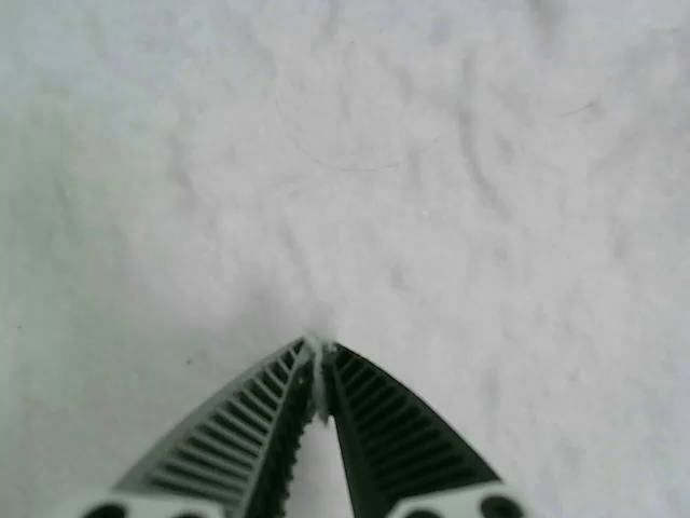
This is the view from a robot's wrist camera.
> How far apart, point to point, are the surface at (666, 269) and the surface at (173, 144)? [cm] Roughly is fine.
15 cm
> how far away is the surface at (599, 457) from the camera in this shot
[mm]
140 mm
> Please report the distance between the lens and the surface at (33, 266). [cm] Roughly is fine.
15 cm
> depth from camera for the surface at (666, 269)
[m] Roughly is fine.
0.14 m
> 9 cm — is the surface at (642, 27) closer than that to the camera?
no
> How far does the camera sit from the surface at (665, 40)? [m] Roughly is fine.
0.15 m
